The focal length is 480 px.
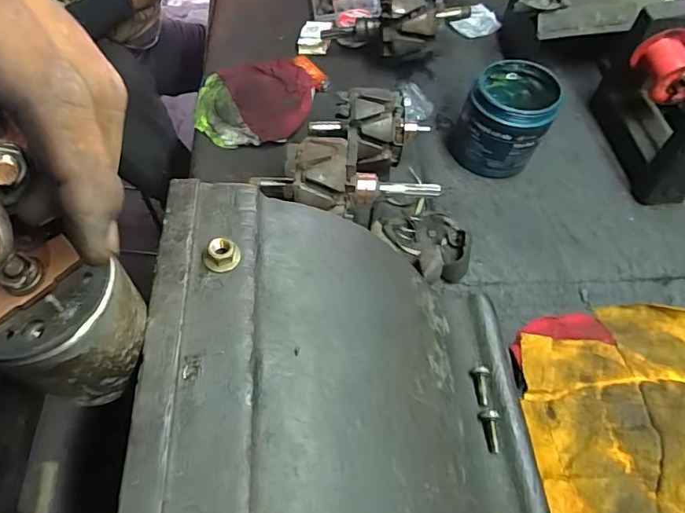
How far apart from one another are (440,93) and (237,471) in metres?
0.613

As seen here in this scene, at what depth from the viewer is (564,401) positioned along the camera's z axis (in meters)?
0.309

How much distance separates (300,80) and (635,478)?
0.555m

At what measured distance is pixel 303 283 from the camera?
0.227m

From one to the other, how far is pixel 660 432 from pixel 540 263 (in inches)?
11.22

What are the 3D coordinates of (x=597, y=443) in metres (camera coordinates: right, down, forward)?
(0.135, 0.100, 0.296)

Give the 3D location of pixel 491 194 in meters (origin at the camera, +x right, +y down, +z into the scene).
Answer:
(0.169, -0.076, 0.597)

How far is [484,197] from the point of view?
1.949 ft

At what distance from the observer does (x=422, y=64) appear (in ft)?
2.309

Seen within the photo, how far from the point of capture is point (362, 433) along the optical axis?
0.204m

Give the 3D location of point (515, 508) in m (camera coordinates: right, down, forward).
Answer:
(0.080, 0.121, 0.259)

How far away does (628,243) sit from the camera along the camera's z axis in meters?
0.582

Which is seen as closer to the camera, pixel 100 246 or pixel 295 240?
pixel 100 246

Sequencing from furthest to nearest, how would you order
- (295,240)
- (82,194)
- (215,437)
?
(295,240) → (215,437) → (82,194)

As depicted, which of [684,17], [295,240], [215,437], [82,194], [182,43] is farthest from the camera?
[182,43]

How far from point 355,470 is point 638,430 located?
18.4 centimetres

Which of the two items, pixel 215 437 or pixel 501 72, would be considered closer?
pixel 215 437

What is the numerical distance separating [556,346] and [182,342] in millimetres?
242

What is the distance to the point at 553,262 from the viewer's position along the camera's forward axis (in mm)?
567

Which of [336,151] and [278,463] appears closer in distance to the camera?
[278,463]

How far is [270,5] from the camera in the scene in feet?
2.590

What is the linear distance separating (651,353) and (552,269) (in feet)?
0.785

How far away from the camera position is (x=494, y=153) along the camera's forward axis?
1.874 feet
